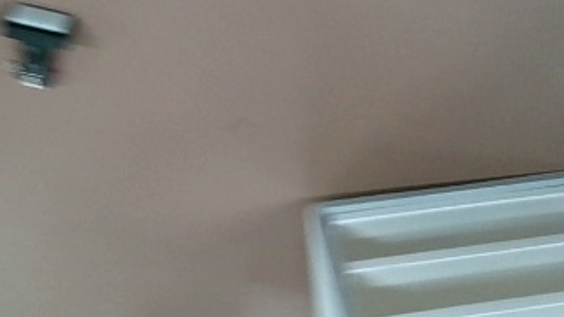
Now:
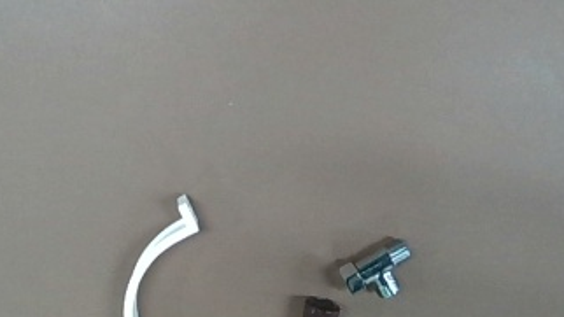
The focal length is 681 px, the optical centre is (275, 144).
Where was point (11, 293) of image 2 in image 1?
out of view
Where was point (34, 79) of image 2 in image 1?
out of view
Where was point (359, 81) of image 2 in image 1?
out of view
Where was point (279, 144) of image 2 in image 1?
out of view
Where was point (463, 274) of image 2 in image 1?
out of view
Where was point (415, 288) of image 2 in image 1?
out of view
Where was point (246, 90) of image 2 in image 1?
out of view
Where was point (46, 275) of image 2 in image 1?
out of view
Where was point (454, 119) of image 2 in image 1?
out of view
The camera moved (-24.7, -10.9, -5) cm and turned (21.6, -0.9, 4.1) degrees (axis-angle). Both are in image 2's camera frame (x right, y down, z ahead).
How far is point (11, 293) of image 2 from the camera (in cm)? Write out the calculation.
Match in image 1: out of view, so can't triangulate
Estimated depth ≈ 55.2 cm
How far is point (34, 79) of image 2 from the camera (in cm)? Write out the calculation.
Match in image 1: out of view, so can't triangulate
Estimated depth ≈ 52.9 cm
